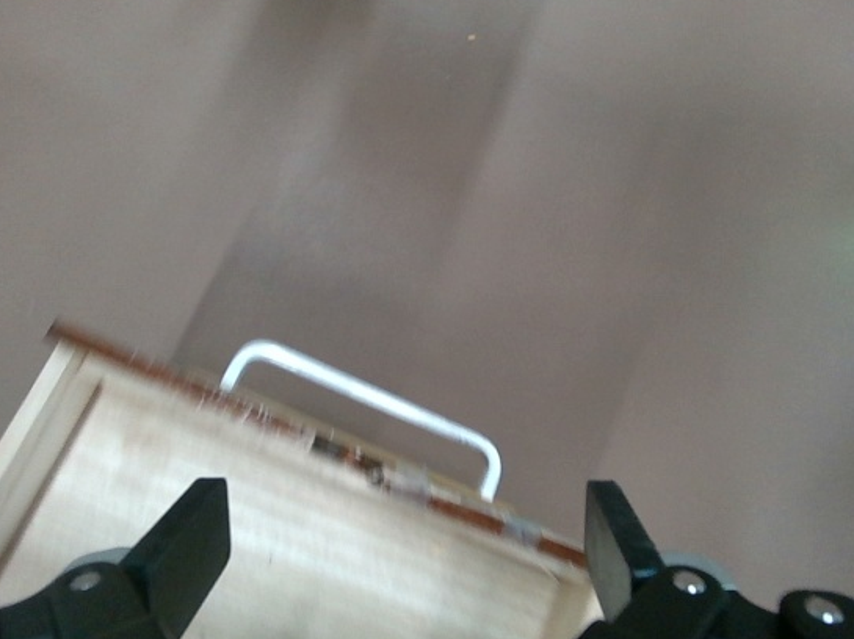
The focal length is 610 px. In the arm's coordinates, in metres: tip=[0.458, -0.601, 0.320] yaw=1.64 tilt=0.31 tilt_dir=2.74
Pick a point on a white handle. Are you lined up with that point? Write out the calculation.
White handle: pixel (367, 393)
Going straight down, the gripper lands at: (377, 438)
Gap right in the picture ≈ -0.008 m
Gap up in the picture ≈ 0.036 m
Picture right, in the arm's axes = (cos(yaw), sin(yaw)) = (cos(1.64), sin(1.64)) = (-0.069, 0.998)
Picture up, in the arm's axes = (-sin(yaw), cos(yaw)) = (-0.998, -0.069)
Move = gap right × picture right + gap up × picture up = -0.008 × (-0.069, 0.998) + 0.036 × (-0.998, -0.069) = (-0.035, -0.010) m
New position = tip + move = (0.458, -0.601) + (-0.035, -0.010) = (0.423, -0.611) m
Length of the move = √((-0.035)² + (-0.010)²) = 0.036 m
Lined up (within 0.02 m)? 0.036 ≥ 0.02, so no
